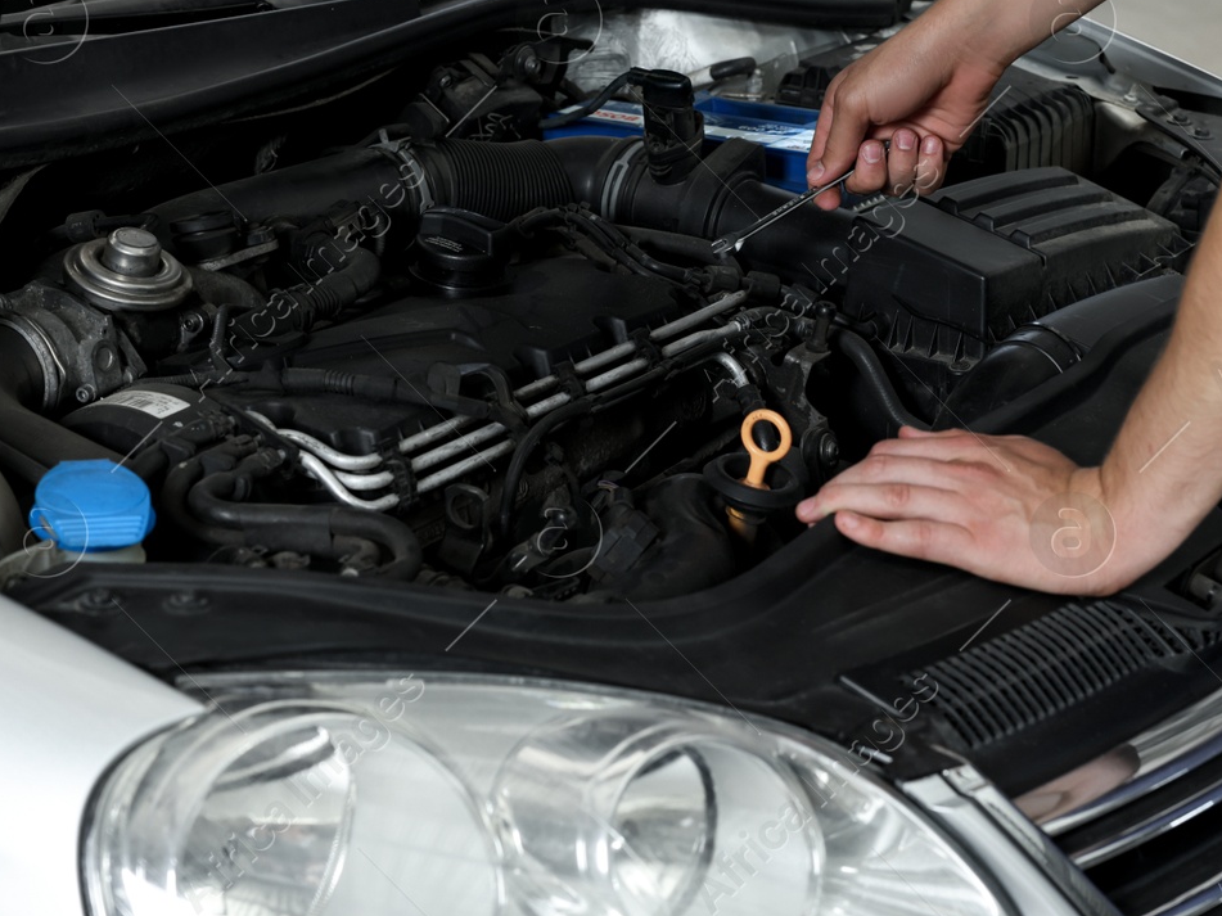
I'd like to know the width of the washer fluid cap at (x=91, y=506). 0.08 m.
